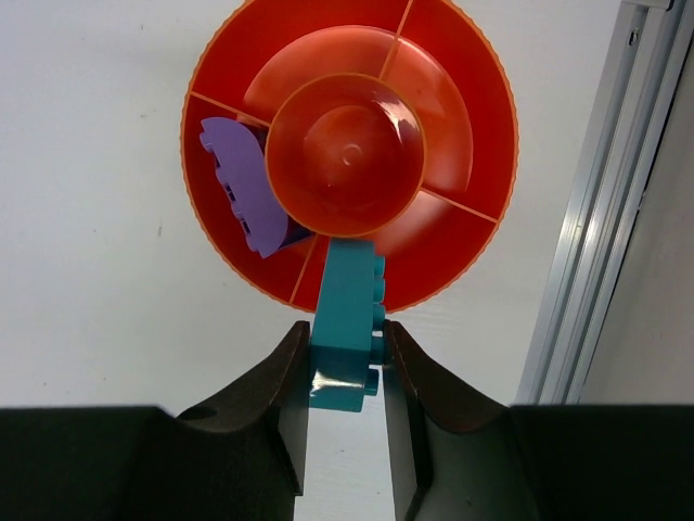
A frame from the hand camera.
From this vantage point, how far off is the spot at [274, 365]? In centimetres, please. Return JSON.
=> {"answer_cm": 9.9}
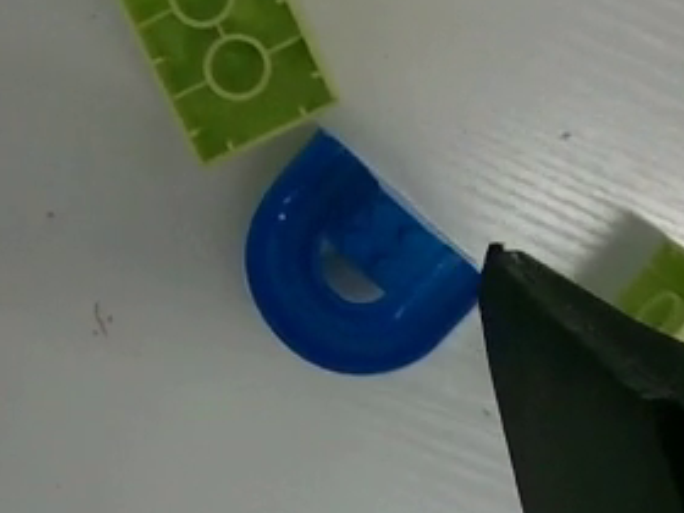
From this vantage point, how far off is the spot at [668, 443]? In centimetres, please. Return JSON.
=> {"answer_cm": 8.4}
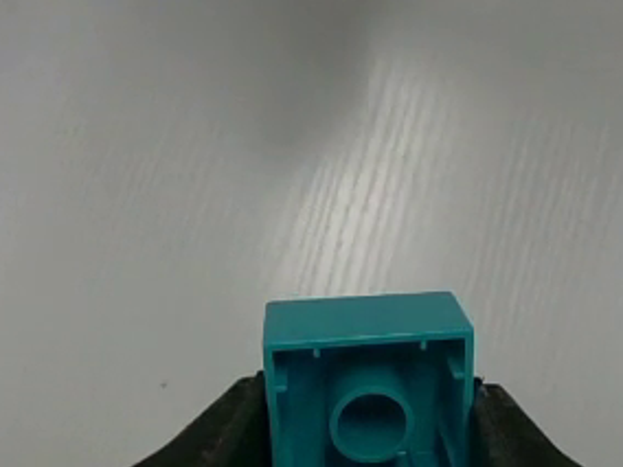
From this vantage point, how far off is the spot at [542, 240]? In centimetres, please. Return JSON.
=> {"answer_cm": 32.9}
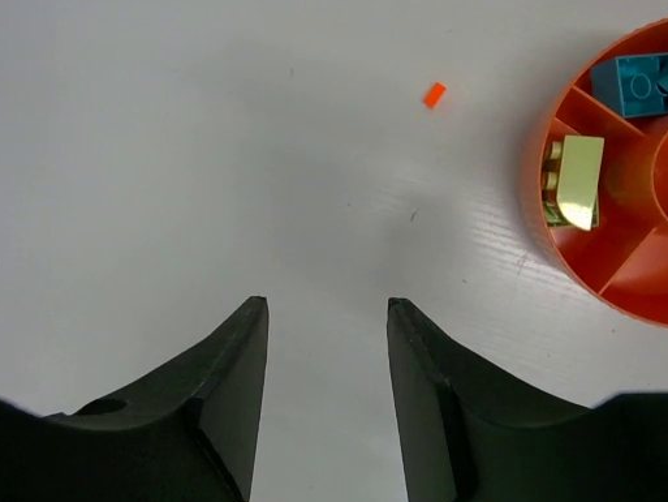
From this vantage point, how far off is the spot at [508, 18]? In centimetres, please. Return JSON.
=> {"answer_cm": 32.8}
